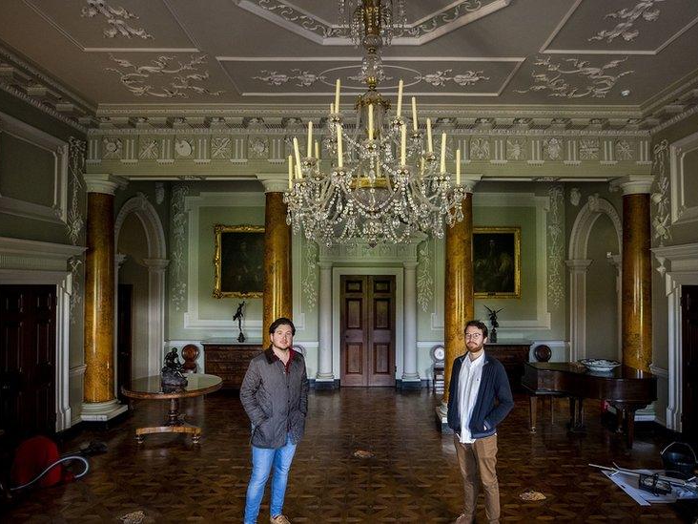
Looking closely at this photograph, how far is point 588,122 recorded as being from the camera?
6509 mm

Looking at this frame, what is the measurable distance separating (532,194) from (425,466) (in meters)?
6.16

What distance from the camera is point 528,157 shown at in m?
6.80

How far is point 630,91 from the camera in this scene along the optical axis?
19.2 ft

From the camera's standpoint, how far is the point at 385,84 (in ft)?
18.9

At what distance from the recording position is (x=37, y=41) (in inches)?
191

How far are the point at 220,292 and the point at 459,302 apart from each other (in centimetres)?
484

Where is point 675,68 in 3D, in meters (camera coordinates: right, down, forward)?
(3.26, -1.93, 5.21)

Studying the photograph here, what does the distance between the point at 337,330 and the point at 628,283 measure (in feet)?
16.5

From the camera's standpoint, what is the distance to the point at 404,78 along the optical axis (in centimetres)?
563

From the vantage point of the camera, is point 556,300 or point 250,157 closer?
point 250,157

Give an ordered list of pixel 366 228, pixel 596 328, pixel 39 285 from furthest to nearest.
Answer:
pixel 596 328 → pixel 39 285 → pixel 366 228

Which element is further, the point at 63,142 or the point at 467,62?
the point at 63,142

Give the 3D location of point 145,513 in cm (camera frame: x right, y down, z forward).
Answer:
(-159, 197, 426)

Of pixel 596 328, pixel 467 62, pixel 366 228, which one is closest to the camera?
pixel 366 228

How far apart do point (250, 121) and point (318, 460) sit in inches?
161

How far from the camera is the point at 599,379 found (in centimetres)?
564

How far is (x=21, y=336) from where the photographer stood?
231 inches

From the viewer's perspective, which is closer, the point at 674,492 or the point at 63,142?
the point at 674,492

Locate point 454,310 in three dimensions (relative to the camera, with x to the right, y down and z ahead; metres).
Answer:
(1.35, 0.62, 6.80)

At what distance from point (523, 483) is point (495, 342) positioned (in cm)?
479

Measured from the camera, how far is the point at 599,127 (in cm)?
668

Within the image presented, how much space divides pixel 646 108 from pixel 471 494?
199 inches
